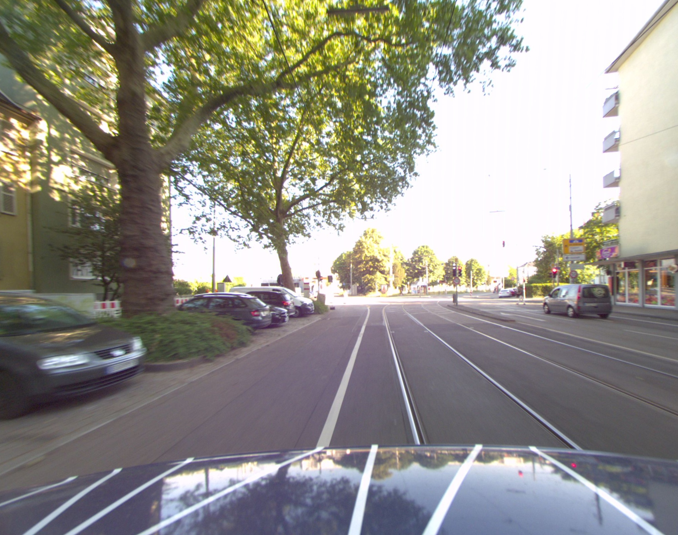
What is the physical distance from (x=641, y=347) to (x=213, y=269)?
1171 inches

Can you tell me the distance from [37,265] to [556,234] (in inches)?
2110

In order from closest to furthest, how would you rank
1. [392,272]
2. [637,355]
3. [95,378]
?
1. [95,378]
2. [637,355]
3. [392,272]

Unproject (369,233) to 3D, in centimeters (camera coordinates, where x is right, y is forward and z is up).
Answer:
(722, 6750, 726)

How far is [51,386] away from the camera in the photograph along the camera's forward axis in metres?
4.37

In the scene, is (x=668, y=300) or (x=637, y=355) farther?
(x=668, y=300)

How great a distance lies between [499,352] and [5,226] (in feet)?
72.4

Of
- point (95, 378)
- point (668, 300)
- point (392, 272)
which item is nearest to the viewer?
point (95, 378)

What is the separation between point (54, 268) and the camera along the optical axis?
59.3 feet

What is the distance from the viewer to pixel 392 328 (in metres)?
13.1

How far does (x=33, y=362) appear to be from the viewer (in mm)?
4515

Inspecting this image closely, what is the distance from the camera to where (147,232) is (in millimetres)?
8289

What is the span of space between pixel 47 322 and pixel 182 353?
89.5 inches

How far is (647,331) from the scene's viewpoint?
11277 millimetres

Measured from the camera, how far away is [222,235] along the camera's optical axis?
73.2ft

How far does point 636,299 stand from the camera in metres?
18.5

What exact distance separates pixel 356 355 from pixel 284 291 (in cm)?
1191

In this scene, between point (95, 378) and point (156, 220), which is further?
point (156, 220)

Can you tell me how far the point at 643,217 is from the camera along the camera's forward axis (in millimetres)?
17872

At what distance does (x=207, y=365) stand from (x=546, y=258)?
5025cm

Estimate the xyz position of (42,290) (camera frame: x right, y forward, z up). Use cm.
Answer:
(-1468, 1743, -129)

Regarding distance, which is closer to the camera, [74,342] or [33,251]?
[74,342]

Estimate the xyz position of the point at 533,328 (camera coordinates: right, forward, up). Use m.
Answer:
(8.53, 12.26, -2.66)
